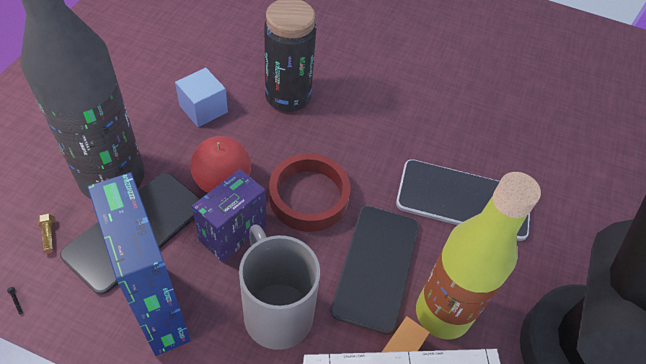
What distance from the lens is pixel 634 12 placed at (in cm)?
235.6

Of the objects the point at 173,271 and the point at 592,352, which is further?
the point at 173,271

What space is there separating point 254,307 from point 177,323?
78 mm

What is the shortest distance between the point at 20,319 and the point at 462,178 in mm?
508

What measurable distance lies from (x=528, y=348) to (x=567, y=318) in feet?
0.160

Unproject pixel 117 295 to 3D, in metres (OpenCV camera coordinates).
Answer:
(-0.212, 0.116, 0.596)

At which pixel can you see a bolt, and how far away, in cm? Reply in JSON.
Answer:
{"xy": [14, 299], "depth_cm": 58.1}

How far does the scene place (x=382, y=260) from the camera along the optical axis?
631 mm

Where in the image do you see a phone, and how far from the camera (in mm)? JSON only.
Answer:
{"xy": [375, 270], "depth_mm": 624}

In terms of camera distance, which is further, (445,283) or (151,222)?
(151,222)

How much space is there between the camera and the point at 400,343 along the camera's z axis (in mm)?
551

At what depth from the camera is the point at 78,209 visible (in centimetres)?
65.1

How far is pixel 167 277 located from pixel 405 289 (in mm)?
273

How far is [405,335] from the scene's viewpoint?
556mm

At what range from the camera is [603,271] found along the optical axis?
1.590 feet

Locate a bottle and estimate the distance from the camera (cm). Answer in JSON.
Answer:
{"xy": [476, 259], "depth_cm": 47.2}

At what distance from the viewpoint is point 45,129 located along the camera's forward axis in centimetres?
71.1

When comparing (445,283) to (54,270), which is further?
(54,270)

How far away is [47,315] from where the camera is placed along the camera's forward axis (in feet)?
1.897

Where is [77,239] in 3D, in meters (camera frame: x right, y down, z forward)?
(-0.264, 0.062, 0.620)
